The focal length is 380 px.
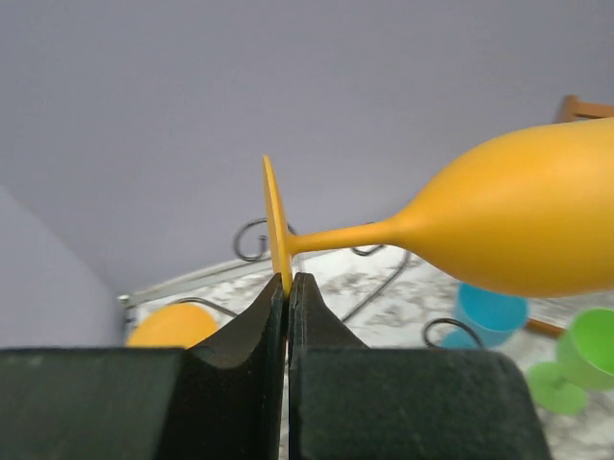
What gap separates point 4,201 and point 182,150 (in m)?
0.25

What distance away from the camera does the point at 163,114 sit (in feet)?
1.66

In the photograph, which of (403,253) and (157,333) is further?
(403,253)

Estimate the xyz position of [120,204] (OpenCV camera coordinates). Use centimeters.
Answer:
(-30.2, -4.8, 59.5)

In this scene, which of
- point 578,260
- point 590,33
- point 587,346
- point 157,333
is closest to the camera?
point 578,260

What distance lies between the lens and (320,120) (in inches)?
22.61

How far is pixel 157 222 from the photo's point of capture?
2.112 ft

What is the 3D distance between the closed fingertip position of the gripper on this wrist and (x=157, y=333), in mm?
186

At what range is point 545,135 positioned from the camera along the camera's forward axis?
147 mm

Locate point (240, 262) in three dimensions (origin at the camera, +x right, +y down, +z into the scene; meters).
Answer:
(-0.141, 0.054, 0.759)

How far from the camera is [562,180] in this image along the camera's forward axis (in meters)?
0.13

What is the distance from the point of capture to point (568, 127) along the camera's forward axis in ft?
0.48

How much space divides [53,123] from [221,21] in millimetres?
249

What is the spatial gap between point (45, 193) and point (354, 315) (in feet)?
1.70

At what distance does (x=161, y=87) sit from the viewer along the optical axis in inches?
18.82

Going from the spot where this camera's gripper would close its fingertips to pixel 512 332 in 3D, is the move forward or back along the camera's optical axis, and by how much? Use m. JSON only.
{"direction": "forward", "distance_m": 0.290}

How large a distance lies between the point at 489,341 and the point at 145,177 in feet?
1.75

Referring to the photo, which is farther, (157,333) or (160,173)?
(160,173)

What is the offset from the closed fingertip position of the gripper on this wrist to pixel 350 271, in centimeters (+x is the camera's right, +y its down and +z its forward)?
(8.3, 5.1, 56.2)

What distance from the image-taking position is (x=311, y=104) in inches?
21.68

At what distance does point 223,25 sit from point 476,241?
1.399ft

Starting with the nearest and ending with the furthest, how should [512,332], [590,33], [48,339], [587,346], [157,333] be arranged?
[157,333], [512,332], [587,346], [48,339], [590,33]

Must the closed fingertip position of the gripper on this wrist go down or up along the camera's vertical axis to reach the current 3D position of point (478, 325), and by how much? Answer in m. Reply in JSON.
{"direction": "down", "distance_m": 0.089}

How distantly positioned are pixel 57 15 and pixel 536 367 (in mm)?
764

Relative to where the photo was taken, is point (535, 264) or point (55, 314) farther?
point (55, 314)

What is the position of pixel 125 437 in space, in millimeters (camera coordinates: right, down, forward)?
(-15, 16, 29)

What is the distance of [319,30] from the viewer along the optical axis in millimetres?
475
